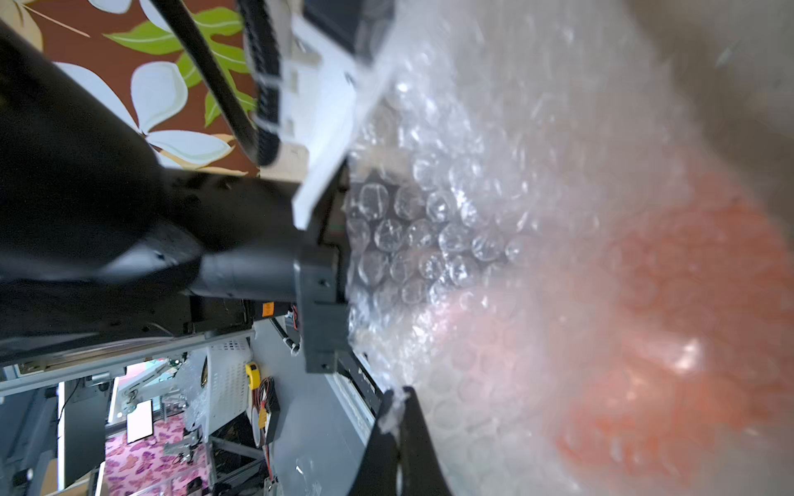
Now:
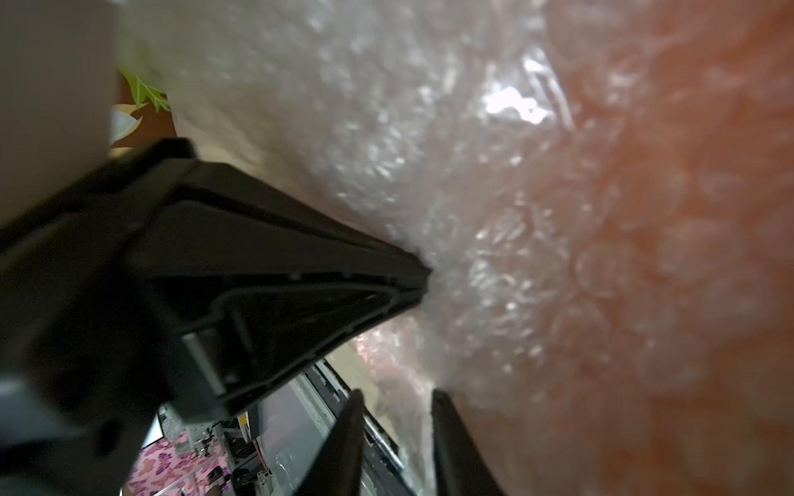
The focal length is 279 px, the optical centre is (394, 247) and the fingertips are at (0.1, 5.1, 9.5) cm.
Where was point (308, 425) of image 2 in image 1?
[347, 431]
